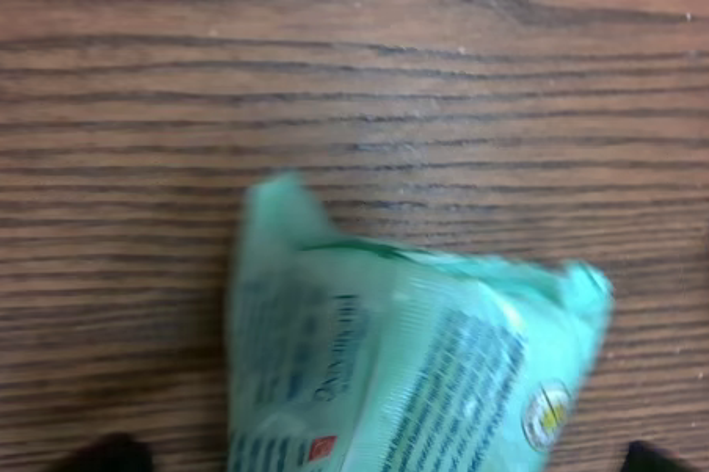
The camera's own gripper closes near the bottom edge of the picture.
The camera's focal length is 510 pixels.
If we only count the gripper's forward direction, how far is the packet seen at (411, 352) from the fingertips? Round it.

1 cm

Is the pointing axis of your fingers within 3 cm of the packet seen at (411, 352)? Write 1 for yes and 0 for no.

1

